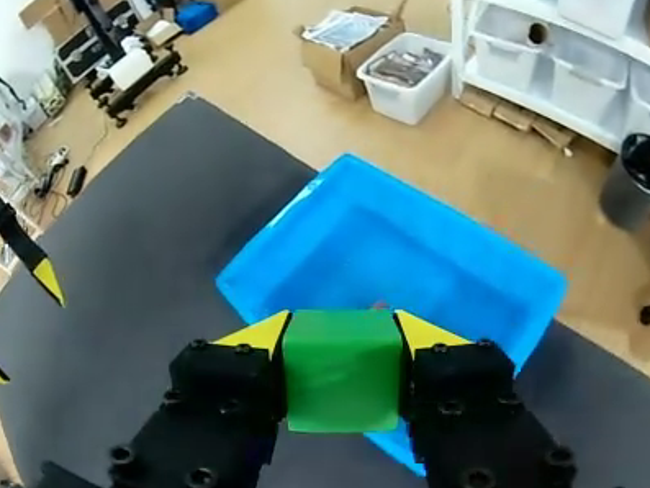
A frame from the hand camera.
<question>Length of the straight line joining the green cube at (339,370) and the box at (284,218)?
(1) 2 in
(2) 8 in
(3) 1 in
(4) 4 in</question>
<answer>(2)</answer>
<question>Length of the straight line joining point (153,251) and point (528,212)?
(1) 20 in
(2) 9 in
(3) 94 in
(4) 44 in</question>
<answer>(4)</answer>
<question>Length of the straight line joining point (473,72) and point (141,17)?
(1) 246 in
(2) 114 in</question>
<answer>(2)</answer>
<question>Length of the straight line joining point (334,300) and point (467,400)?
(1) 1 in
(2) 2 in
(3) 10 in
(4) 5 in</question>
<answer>(3)</answer>
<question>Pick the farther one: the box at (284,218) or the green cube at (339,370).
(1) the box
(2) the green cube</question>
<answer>(1)</answer>
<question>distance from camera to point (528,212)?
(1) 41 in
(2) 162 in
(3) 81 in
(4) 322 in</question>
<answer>(1)</answer>
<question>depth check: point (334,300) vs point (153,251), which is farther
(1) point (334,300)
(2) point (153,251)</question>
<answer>(2)</answer>
